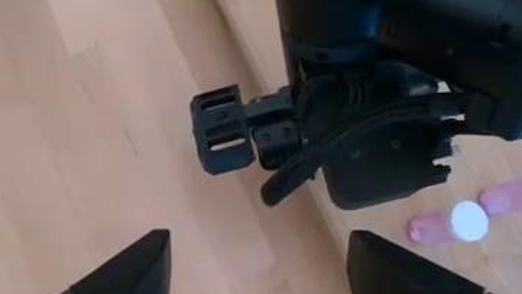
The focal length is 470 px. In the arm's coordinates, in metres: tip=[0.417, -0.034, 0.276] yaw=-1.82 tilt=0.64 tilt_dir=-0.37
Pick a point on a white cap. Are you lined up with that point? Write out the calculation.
White cap: pixel (467, 215)
Where the gripper would land, going straight down: (194, 288)
Gap right in the image ≈ 0.175 m
Gap up in the image ≈ 0.043 m
Image right, in the arm's axes = (cos(yaw), sin(yaw)) = (cos(-1.82), sin(-1.82)) = (-0.247, -0.969)
Image up, in the arm's axes = (-sin(yaw), cos(yaw)) = (0.969, -0.247)
Move = gap right × image right + gap up × image up = 0.175 × (-0.247, -0.969) + 0.043 × (0.969, -0.247) = (-0.002, -0.180) m
Goal = tip + move = (0.417, -0.034) + (-0.002, -0.180) = (0.415, -0.214) m
Length of the move = √((-0.002)² + (-0.180)²) = 0.180 m
Lined up (within 0.02 m)? 0.180 ≥ 0.02, so no
